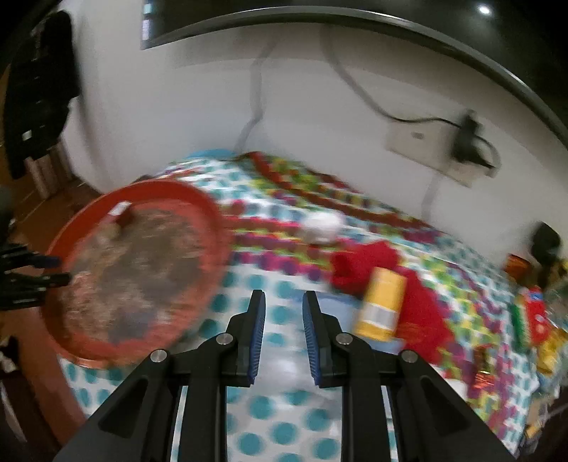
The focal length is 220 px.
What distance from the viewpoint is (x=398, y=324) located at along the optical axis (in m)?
0.20

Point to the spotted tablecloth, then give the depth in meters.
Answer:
(270, 409), 0.159 meters

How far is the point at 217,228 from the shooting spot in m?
0.30

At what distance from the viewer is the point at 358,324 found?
181mm

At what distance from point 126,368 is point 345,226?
0.36m

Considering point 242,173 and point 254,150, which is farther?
point 254,150

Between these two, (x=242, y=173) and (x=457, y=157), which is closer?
(x=457, y=157)

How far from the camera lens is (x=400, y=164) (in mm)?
322

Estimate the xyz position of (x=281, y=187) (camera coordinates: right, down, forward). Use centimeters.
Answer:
(-0.4, -10.2, 40.6)

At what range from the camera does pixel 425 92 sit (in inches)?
8.68

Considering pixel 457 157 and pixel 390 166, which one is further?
pixel 390 166

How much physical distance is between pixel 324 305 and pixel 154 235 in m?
0.27

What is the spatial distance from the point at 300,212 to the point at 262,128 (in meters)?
0.20

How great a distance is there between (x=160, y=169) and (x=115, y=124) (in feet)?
1.21

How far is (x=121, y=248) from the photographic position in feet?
0.89

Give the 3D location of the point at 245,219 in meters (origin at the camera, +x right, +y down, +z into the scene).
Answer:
(-0.058, -0.034, 0.336)

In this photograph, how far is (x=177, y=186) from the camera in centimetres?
33.9

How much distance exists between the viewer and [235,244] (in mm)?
300
